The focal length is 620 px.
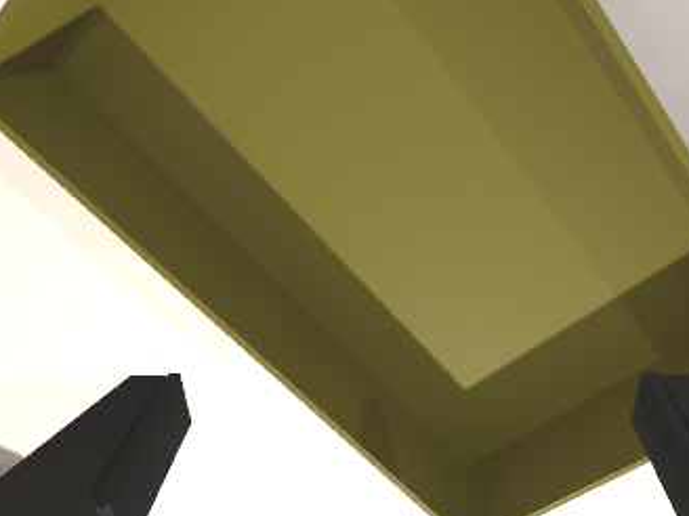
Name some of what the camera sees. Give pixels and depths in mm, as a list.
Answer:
- tray (385, 154): 207 mm

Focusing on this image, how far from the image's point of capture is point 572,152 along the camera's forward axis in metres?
0.197

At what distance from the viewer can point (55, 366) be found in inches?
10.56

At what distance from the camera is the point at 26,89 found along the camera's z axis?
0.632 ft

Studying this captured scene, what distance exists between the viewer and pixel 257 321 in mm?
206

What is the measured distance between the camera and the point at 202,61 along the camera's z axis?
204 millimetres

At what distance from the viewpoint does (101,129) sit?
209mm
